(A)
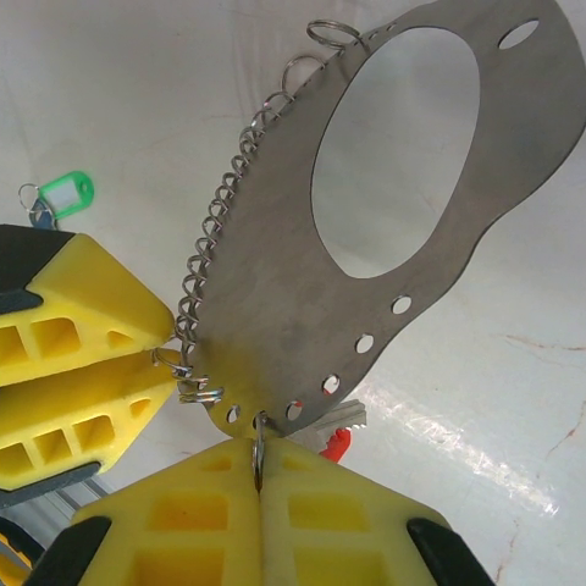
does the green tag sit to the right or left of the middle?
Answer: left
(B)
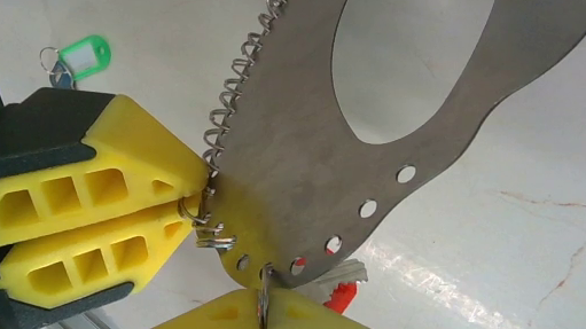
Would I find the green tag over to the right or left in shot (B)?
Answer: left
